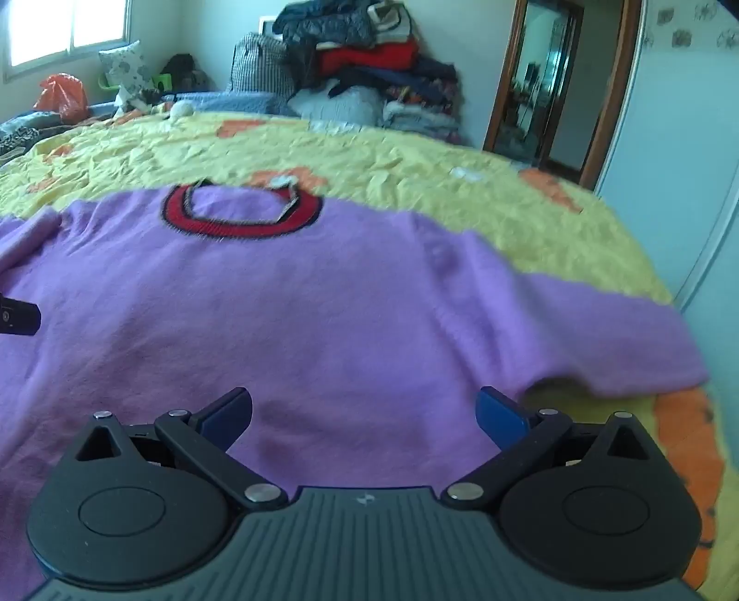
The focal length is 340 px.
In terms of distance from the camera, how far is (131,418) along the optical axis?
0.454 ft

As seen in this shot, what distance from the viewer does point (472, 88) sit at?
1.830 metres

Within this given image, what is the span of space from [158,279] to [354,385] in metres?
0.155

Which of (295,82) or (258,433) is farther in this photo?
(295,82)

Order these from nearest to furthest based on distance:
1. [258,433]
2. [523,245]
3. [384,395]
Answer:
[258,433]
[384,395]
[523,245]

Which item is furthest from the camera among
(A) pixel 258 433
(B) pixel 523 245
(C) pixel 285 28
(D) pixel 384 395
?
(C) pixel 285 28

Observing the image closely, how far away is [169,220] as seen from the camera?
27.4 centimetres

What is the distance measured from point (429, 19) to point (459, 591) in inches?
96.83

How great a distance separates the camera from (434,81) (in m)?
1.680

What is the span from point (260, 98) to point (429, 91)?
121.6 cm

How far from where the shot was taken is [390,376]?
17.8cm

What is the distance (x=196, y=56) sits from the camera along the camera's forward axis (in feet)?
6.775

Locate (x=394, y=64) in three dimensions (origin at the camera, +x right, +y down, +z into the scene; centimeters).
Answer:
(15.5, -134.1, 153.1)

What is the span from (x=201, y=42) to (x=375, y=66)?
173.8 cm

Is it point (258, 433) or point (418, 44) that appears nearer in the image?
point (258, 433)

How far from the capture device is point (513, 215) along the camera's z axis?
37.3 cm

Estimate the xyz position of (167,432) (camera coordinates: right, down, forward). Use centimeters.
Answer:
(-5.0, 3.1, 7.2)

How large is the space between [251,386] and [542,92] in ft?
14.345

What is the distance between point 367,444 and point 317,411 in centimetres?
3.0

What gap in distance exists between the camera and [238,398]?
0.369ft

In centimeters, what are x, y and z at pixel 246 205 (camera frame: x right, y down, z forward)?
(-11.1, -9.7, 29.9)

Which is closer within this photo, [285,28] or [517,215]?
[517,215]

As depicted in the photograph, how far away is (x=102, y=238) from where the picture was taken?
24.6 centimetres
